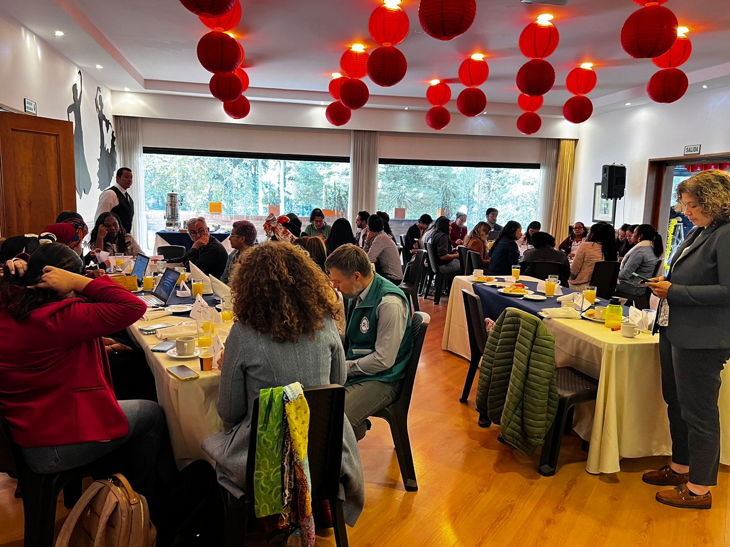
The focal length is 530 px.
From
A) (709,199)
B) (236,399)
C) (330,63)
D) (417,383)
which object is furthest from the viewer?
(330,63)

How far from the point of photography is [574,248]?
25.5ft

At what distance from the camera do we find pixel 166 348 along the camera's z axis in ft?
8.11

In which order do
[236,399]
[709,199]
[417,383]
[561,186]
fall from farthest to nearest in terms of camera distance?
1. [561,186]
2. [417,383]
3. [709,199]
4. [236,399]

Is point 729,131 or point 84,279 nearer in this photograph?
point 84,279

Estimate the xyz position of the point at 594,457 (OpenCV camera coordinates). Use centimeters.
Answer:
(122, 98, 279)

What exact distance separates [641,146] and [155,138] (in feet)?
28.2

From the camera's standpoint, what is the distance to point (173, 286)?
11.7 feet

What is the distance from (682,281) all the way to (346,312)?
69.8 inches

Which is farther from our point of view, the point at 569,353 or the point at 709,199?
the point at 569,353

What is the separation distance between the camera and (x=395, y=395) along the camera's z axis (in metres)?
2.61

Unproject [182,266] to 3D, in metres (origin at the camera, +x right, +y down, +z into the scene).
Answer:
(-1.71, -0.07, 4.94)

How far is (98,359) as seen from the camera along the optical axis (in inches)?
75.7

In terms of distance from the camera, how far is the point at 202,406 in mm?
2123

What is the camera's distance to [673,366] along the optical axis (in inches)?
101

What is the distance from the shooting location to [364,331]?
8.63 ft

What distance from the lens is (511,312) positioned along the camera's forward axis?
295 cm

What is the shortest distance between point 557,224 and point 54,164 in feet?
30.0

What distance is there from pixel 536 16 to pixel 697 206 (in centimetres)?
348

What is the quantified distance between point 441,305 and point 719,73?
4.76 metres

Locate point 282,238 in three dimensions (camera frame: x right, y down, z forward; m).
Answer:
(-0.73, -0.31, 4.64)

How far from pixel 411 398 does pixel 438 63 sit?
15.9 feet

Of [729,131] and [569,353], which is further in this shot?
[729,131]
